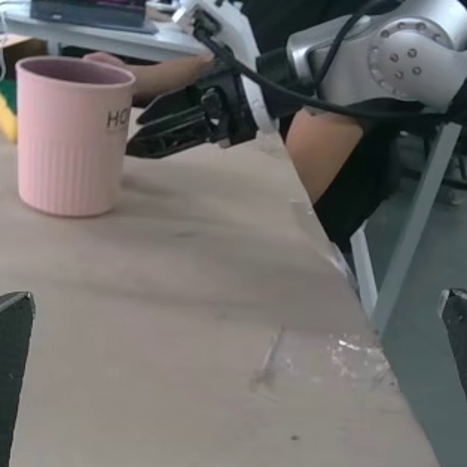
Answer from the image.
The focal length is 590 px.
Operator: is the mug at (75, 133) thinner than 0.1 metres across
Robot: yes
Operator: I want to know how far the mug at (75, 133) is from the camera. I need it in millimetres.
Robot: 364 millimetres
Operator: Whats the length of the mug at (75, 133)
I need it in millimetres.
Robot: 109 millimetres
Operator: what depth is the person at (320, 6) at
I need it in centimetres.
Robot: 87.1 centimetres
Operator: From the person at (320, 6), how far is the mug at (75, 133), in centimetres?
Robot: 65.1 centimetres
